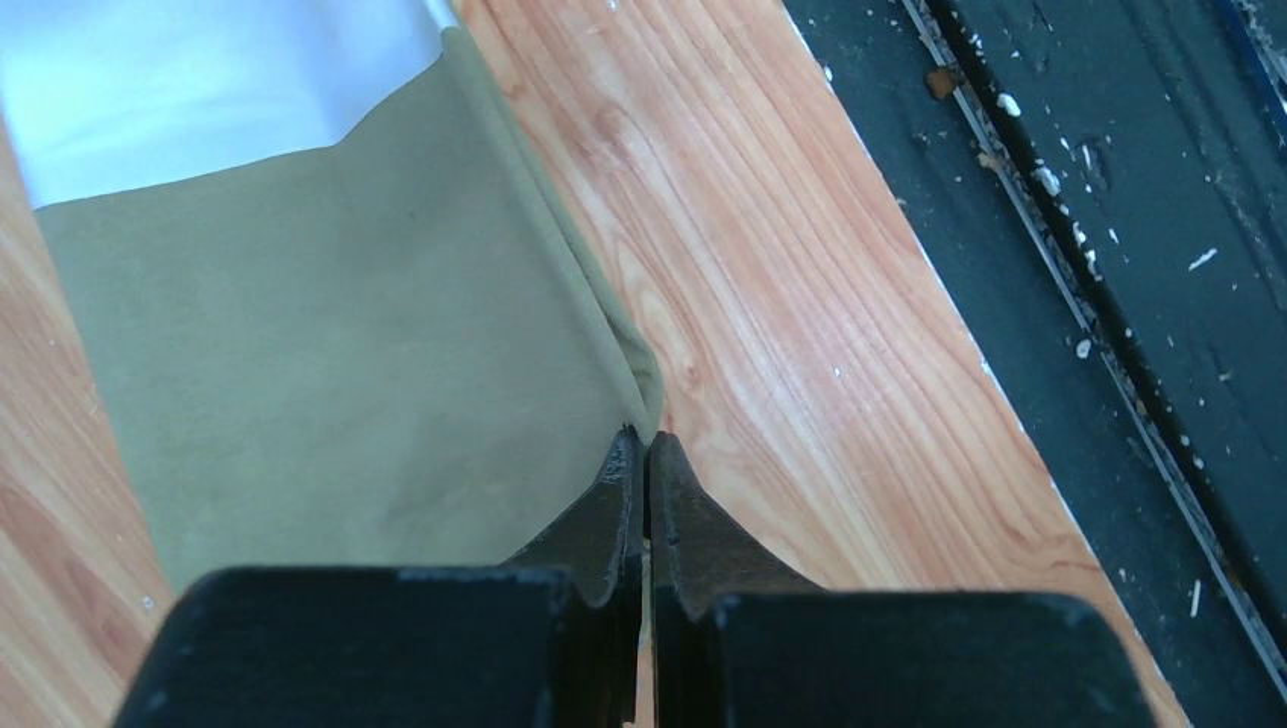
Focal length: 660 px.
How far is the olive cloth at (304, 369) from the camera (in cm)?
19.3
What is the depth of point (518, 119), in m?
0.180
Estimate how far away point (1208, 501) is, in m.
0.198
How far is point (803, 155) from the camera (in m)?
0.182
